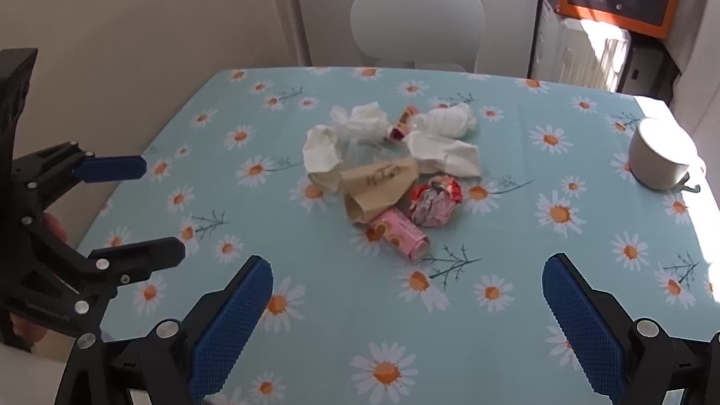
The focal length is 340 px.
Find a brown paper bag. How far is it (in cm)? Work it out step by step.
Position in the image: (378, 183)
Opposite edges: (348, 198), (414, 182)
Size in pixels = √((414 - 348)² + (198 - 182)²) = 68 px
True size ≈ 7.3 cm
Depth = focal length × true size / size in pixels = 340 × 7.3 / 68 = 36.5 cm
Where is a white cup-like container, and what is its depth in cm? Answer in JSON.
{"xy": [661, 156], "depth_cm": 33.3}
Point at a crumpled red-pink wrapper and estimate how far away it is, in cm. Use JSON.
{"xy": [435, 202], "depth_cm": 34.4}
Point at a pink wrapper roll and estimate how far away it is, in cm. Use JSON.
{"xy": [400, 235], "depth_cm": 33.0}
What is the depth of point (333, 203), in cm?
40.1
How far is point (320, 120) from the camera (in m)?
0.520
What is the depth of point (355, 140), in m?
0.399
